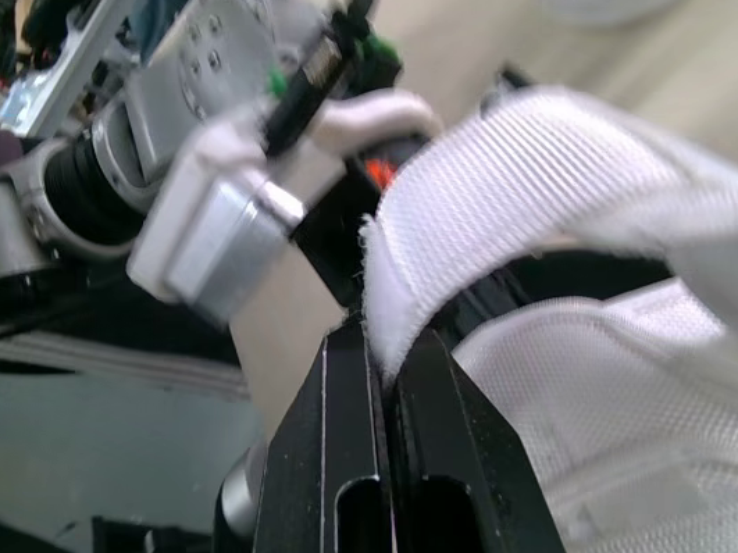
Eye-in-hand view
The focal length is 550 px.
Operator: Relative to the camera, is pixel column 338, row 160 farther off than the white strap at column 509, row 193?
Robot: Yes
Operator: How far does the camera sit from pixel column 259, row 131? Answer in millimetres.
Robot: ~122 millimetres
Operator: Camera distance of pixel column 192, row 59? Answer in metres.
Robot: ~0.204 metres
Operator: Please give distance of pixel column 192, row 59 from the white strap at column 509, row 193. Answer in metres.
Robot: ~0.176 metres
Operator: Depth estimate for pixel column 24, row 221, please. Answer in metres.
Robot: ~0.269 metres
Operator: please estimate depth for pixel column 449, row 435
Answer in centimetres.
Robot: ~6.5 centimetres
